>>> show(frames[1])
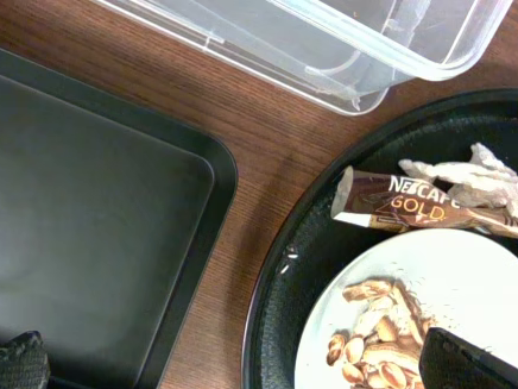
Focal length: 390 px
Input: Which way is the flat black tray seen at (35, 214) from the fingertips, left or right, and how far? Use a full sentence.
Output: The left-right offset of the flat black tray seen at (35, 214) with respect to the end effector is 12.5 cm to the left.
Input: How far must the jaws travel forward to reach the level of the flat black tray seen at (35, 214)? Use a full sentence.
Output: The along-axis distance from the fingertips to the flat black tray seen at (35, 214) works out to 14.3 cm.
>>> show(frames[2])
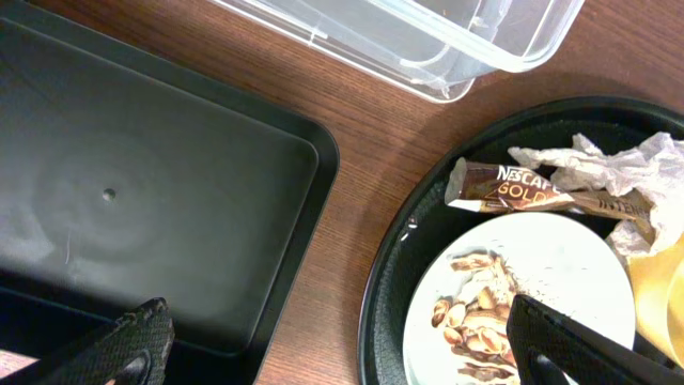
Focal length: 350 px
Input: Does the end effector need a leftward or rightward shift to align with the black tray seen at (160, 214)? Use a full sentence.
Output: With respect to the fingers, the black tray seen at (160, 214) is located on the left.
